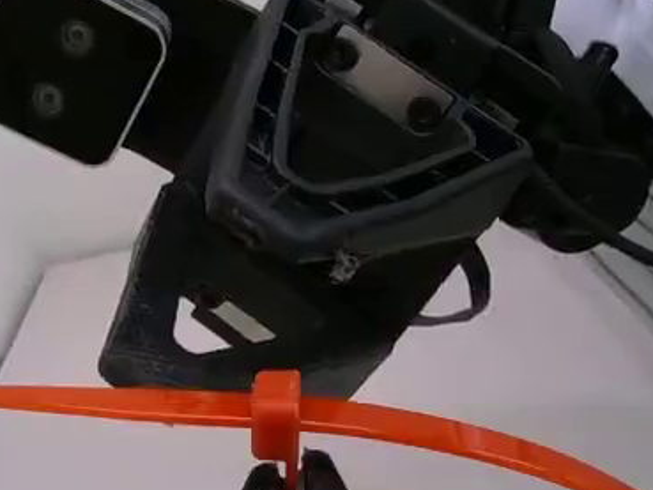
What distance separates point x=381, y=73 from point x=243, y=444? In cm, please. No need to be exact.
Close to 51 cm.

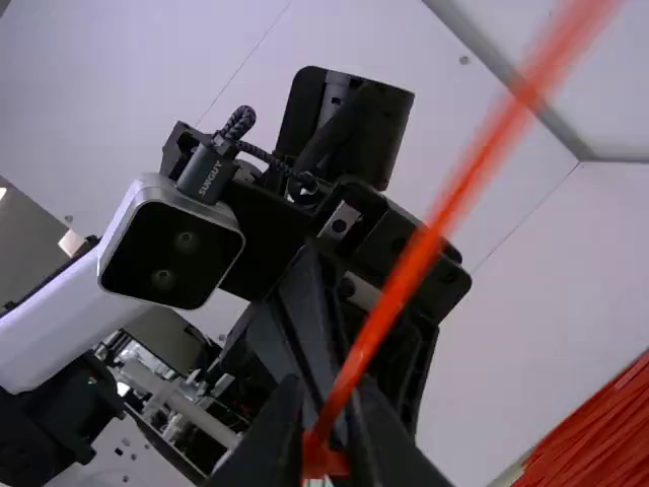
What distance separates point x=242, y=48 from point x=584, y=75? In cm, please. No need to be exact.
Close to 57 cm.

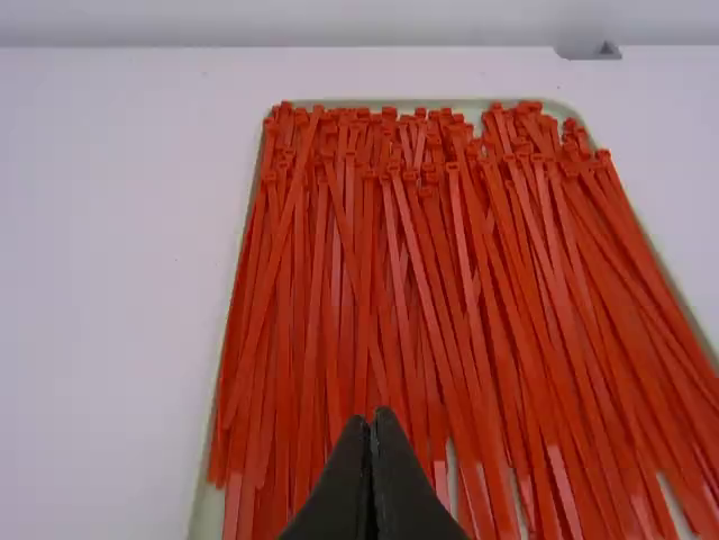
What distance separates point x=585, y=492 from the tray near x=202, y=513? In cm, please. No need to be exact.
Close to 17 cm.

